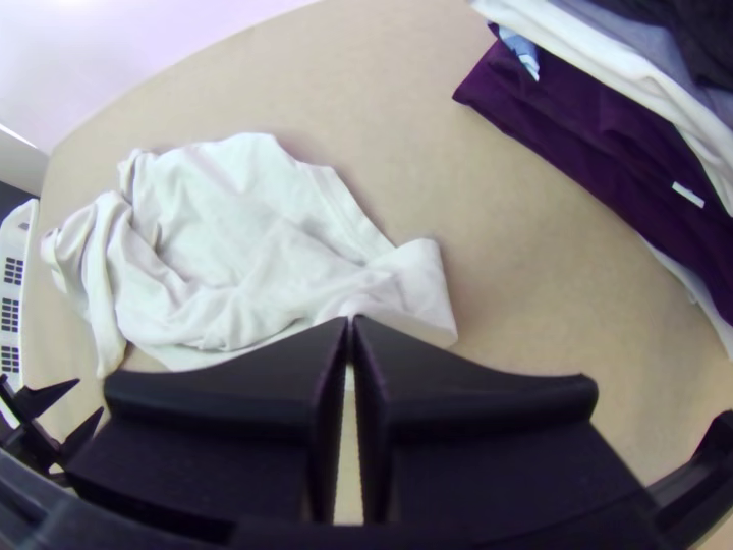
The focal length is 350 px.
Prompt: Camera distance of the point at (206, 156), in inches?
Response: 11.7

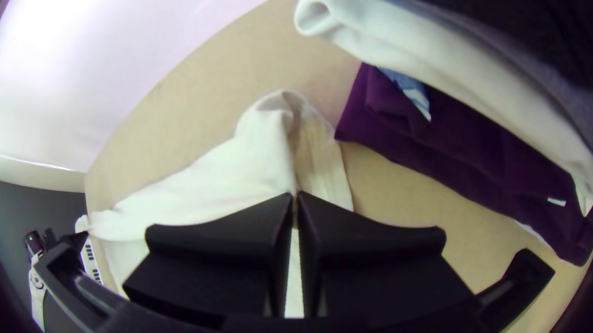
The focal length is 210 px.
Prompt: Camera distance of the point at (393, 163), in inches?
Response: 6.0

